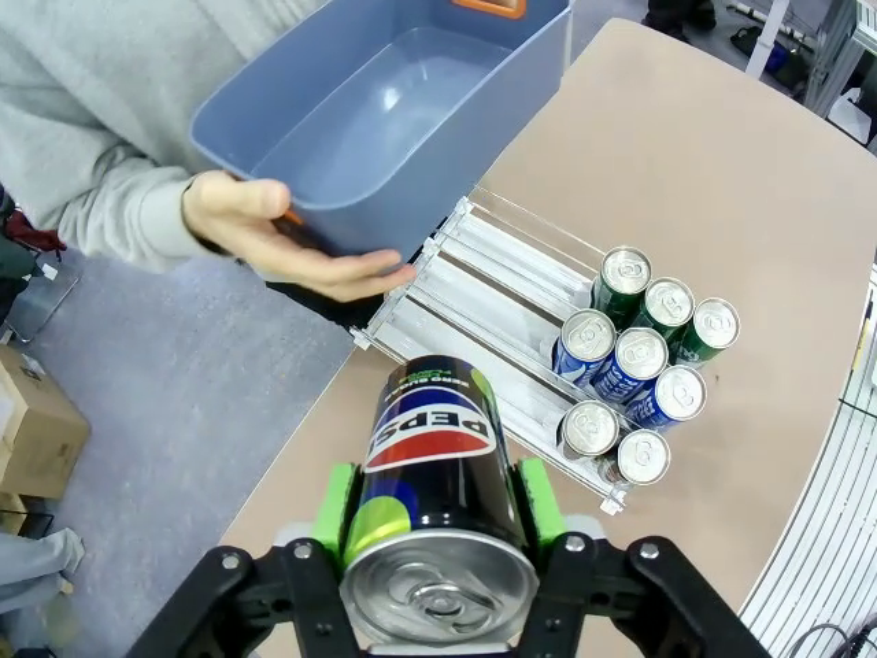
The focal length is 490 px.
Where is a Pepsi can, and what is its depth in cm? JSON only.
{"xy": [583, 346], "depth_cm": 44.7}
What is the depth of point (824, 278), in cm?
56.1
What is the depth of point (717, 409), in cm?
53.8
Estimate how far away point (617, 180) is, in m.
0.65
